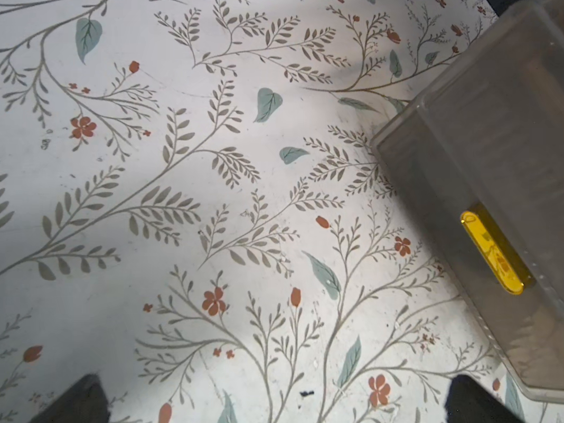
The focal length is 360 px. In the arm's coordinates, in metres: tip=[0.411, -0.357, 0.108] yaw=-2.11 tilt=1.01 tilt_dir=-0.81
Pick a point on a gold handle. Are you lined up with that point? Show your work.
Gold handle: at (513, 275)
Spot straight below the gripper: (200, 392)
Gap right in the picture ≈ 0.152 m
Gap up in the picture ≈ 0.051 m
Picture right, in the arm's axes = (cos(yaw), sin(yaw)) = (cos(-2.11), sin(-2.11)) = (-0.513, -0.858)
Picture up, in the arm's axes = (-sin(yaw), cos(yaw)) = (0.858, -0.513)
Move = gap right × picture right + gap up × picture up = 0.152 × (-0.513, -0.858) + 0.051 × (0.858, -0.513) = (-0.034, -0.157) m
Goal = tip + move = (0.411, -0.357) + (-0.034, -0.157) = (0.377, -0.514) m
Distance to move = √((-0.034)² + (-0.157)²) = 0.161 m
Lined up (within 0.02 m)? 0.161 ≥ 0.02, so no
